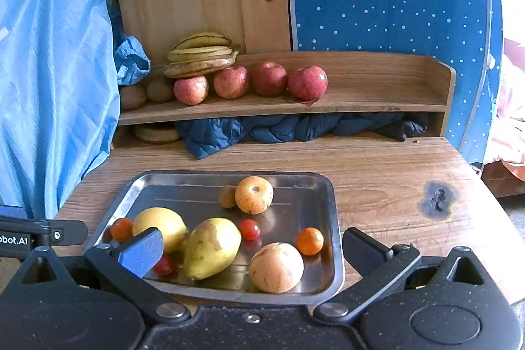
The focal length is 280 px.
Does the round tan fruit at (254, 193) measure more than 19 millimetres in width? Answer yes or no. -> yes
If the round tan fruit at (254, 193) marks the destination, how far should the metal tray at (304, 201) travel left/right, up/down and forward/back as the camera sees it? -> left by 66 millimetres / up by 15 millimetres / back by 29 millimetres
